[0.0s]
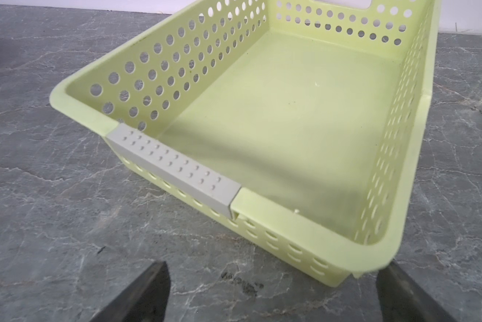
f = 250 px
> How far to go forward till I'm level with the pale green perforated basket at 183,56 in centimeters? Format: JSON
{"answer_cm": 18.1}
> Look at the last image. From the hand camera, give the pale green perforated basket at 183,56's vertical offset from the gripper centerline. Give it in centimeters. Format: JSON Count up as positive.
{"up_cm": 4.4}
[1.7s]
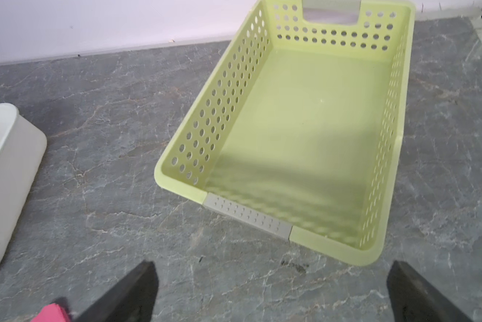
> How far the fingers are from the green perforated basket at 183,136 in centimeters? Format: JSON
{"answer_cm": 19.5}
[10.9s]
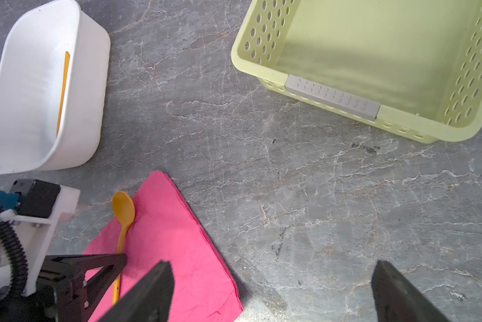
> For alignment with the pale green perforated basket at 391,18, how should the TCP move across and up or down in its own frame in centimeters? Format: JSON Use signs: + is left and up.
{"left_cm": -13.9, "up_cm": 7.1}
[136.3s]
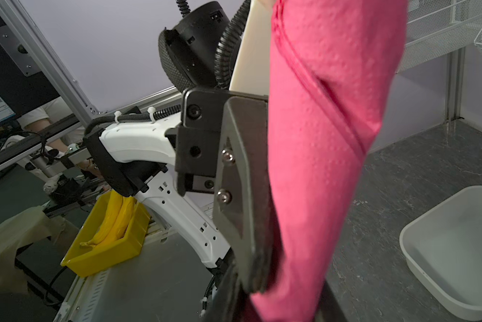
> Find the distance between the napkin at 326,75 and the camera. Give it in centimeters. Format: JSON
{"answer_cm": 5.6}
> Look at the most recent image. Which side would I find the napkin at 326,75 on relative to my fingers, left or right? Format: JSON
{"answer": "right"}
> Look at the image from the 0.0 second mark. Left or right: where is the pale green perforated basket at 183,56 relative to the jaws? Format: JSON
{"answer": "left"}
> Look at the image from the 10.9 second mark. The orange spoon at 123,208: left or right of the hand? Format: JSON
{"answer": "left"}
